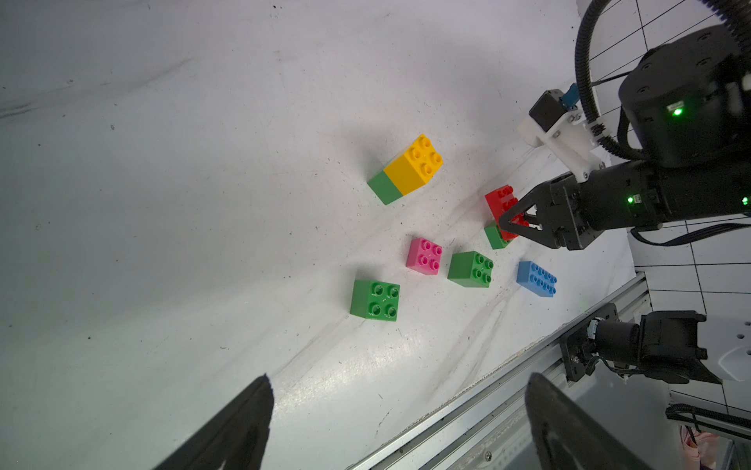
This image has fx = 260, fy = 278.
With a horizontal ruler's zero at the left edge of the photo, which has the larger reading, the yellow cube seen at column 415, row 165 or the blue brick seen at column 533, row 276?
A. the yellow cube
B. the blue brick
B
Suppose someone exchanges the positions of the blue brick seen at column 533, row 276 and the yellow cube seen at column 415, row 165; where would the yellow cube seen at column 415, row 165 sit relative to the blue brick seen at column 533, row 276 in the photo, right or left?
A. right
B. left
A
